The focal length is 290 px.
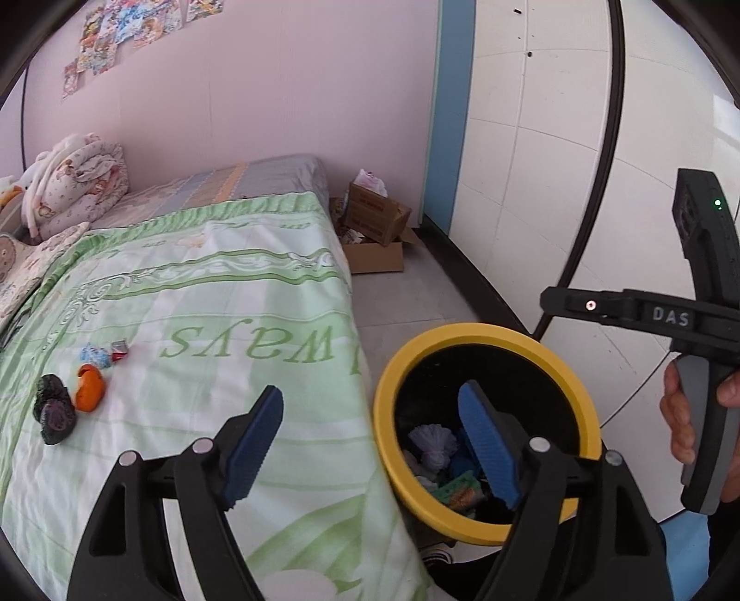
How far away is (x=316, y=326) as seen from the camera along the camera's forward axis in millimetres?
349

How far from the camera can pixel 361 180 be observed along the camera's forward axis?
49.10 inches

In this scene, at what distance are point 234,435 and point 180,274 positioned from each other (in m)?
0.459

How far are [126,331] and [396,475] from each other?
0.407m

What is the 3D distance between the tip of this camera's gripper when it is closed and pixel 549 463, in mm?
87

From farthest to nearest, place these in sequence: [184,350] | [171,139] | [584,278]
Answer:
[171,139]
[584,278]
[184,350]

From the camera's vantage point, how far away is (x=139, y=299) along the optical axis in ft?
1.190

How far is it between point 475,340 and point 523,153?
30.72 inches

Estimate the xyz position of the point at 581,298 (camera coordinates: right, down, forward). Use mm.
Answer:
(124, -10, 134)

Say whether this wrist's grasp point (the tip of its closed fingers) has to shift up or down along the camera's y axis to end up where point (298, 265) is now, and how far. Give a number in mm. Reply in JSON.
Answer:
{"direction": "up", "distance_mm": 117}

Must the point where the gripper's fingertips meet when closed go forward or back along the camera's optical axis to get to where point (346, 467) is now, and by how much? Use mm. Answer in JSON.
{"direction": "forward", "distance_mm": 82}

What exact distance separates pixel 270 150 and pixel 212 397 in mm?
1471

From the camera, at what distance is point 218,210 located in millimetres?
656

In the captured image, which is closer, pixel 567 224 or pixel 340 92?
pixel 567 224

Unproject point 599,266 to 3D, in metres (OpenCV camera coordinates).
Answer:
(0.596, -0.125, 0.555)

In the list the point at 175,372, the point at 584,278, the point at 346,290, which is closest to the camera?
the point at 175,372

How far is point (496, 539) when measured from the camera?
0.522 ft

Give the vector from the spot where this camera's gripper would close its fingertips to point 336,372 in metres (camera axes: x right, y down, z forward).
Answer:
(-0.036, 0.025, 0.162)

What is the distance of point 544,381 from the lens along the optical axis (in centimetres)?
32.9

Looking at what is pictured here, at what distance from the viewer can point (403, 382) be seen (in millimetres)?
308

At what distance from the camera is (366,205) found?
1.320 meters

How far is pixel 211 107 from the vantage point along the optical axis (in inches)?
40.27

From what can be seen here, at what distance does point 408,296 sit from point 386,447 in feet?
3.688

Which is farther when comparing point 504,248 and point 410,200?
point 410,200

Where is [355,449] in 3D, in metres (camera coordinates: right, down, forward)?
(-0.013, 0.115, 0.226)

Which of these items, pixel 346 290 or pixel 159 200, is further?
pixel 159 200

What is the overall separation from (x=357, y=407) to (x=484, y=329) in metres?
0.205
